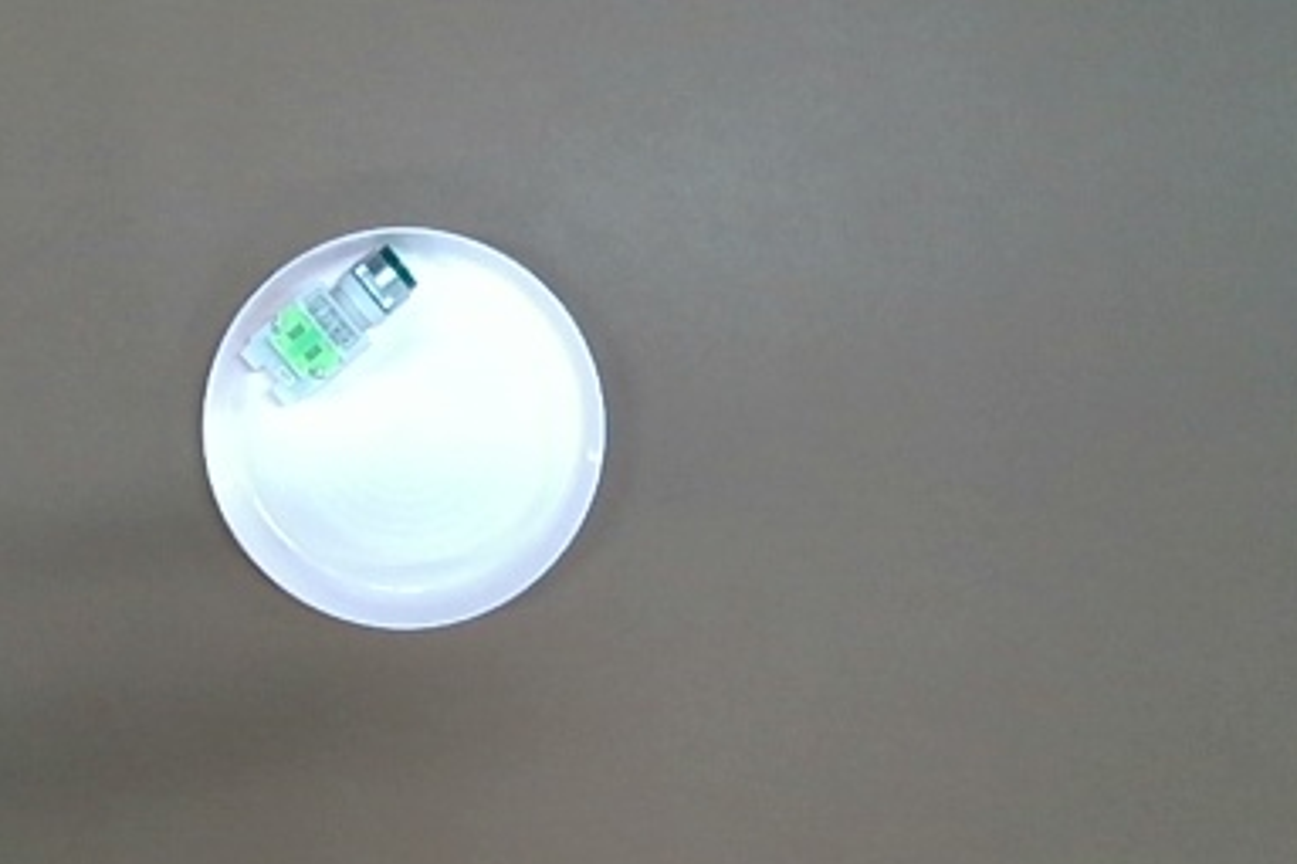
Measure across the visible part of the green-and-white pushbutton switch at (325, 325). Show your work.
True size ≈ 7.9 cm
Edge pixels: (271, 380), (395, 256)
Apparent size = √((395 − 271)² + (380 − 256)²) = 175 px
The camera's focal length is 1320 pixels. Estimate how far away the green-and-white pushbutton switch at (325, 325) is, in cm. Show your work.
Distance from the camera = focal length × true size / apparent size = 1320 × 7.9 / 175 = 59.6 cm
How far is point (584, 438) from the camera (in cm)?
61.2
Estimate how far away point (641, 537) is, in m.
0.63
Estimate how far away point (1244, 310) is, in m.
0.62
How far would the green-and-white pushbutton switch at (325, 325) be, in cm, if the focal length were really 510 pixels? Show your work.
Distance from the camera = focal length × true size / apparent size = 510 × 7.9 / 175 = 23.0 cm
